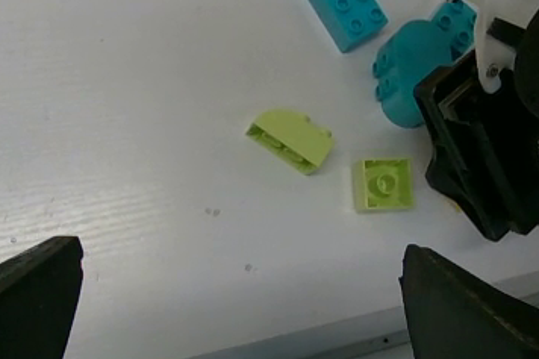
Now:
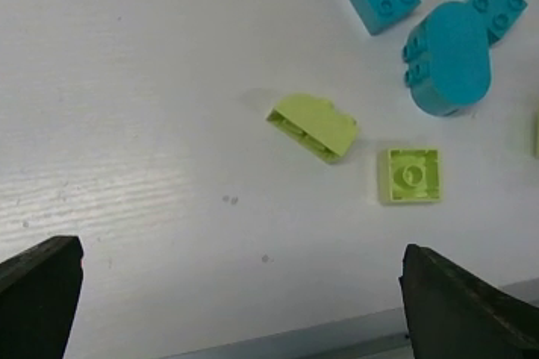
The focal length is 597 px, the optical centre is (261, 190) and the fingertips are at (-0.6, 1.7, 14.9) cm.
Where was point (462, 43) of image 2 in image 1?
[428, 59]
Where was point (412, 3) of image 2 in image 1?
[380, 23]
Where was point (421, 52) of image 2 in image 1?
[390, 68]
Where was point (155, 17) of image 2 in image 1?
[136, 38]
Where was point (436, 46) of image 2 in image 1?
[404, 62]
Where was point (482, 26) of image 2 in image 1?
[445, 43]
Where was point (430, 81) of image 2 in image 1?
[399, 94]
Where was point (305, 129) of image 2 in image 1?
[283, 142]
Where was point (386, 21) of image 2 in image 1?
[356, 40]
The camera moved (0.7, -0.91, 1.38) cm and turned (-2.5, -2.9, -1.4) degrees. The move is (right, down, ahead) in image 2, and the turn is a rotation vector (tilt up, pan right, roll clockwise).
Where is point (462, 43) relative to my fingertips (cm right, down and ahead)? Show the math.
Same point in image 1: (428, 59)
Lens distortion: small
Corrected for the turn = (428, 59) rotated by (2.5, 2.9, 1.4) degrees = (467, 34)
Parallax in y = 34 − 43 = -9 px, too small to triangulate
Depth ≈ 34.7 cm
Right of the camera = (x − centre x) × depth / focal length = (462 − 261) × 34.7 / 597 = 11.7 cm
Down from the camera = (y − centre y) × depth / focal length = (43 − 190) × 34.7 / 597 = -8.5 cm
Offset = (right, down, depth) − fingertips = (11.7, -8.5, 34.7) − (-0.6, 1.7, 14.9) = (12.3, -10.2, 19.8) cm
Is that point where the fingertips would close? no
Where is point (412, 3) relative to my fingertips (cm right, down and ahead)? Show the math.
Same point in image 1: (380, 23)
Lens distortion: small
Corrected for the turn = (380, 23) rotated by (2.5, 2.9, 1.4) degrees = (418, -4)
Parallax in y = -4 − 3 = -7 px, too small to triangulate
Depth ≈ 35.8 cm
Right of the camera = (x − centre x) × depth / focal length = (412 − 261) × 35.8 / 597 = 9.1 cm
Down from the camera = (y − centre y) × depth / focal length = (3 − 190) × 35.8 / 597 = -11.2 cm
Offset = (right, down, depth) − fingertips = (9.1, -11.2, 35.8) − (-0.6, 1.7, 14.9) = (9.7, -12.9, 20.9) cm
Is that point where the fingertips would close? no
